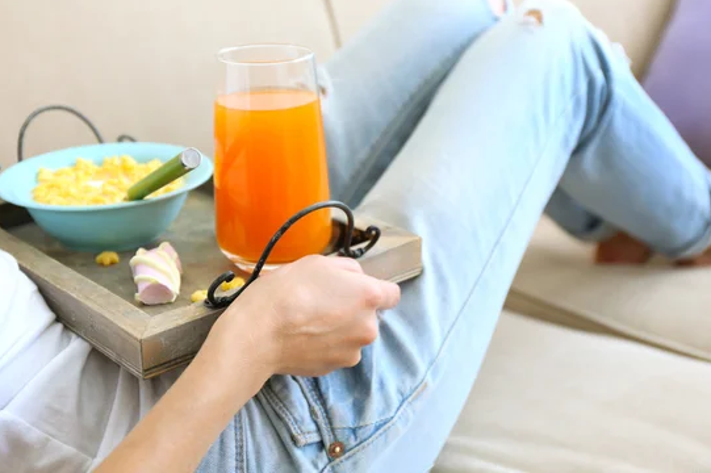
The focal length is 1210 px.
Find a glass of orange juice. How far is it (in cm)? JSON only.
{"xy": [270, 155], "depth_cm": 77.9}
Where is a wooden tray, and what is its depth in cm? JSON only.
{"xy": [116, 285], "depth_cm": 80.9}
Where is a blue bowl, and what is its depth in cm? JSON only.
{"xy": [100, 218], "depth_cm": 82.4}
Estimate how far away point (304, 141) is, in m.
0.786
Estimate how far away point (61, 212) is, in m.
0.822
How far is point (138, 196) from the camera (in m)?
0.827
